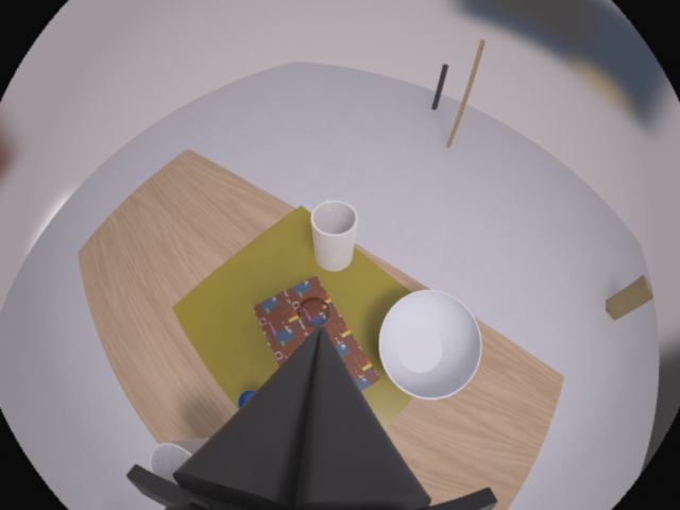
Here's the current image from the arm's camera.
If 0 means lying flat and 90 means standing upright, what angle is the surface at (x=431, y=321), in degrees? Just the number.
39
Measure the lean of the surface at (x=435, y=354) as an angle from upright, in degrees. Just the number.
90
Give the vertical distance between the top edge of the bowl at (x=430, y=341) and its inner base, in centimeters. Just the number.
6.2
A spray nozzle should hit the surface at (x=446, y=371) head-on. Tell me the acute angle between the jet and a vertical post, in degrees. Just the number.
43
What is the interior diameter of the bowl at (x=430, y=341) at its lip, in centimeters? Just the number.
16.9
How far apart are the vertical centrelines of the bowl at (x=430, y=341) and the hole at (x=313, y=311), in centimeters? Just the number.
19.4
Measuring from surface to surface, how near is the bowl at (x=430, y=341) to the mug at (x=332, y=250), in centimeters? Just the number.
12.1
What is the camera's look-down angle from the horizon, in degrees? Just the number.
59
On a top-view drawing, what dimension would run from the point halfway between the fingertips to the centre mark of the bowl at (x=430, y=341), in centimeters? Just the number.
16.1
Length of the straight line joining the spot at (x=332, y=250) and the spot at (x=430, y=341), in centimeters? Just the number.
23.7
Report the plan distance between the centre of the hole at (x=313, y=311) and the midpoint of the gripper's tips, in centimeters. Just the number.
8.9
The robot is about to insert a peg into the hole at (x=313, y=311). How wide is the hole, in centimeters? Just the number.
5.2
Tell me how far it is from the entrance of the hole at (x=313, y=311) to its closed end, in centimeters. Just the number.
1.9
